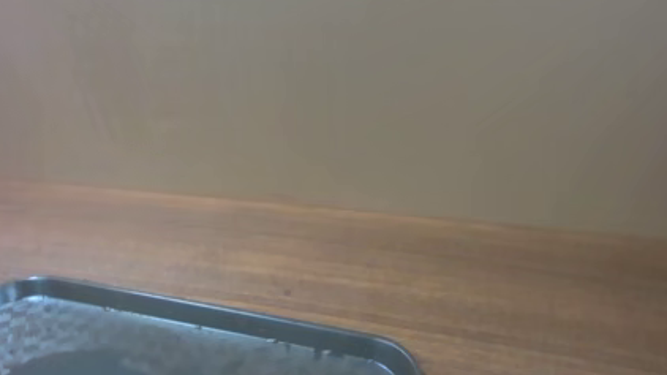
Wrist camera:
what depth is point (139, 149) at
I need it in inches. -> Point (139, 149) appears at a camera distance of 28.3 inches.
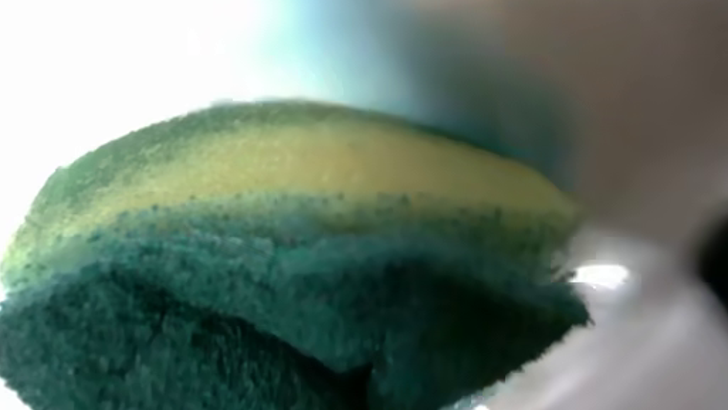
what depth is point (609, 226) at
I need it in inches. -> Point (609, 226) appears at a camera distance of 3.5 inches.
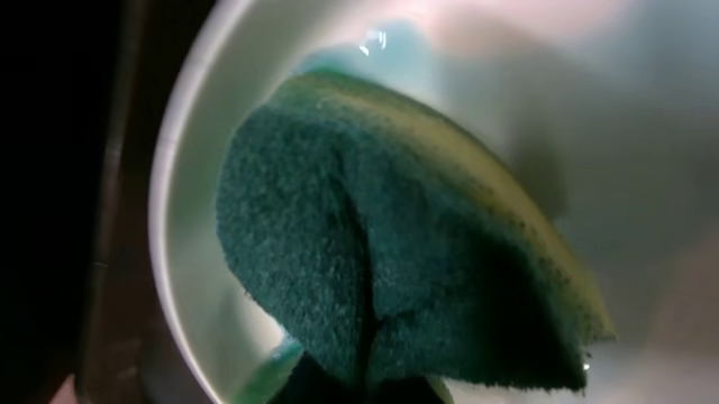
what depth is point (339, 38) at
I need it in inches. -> Point (339, 38) appears at a camera distance of 2.8 inches.
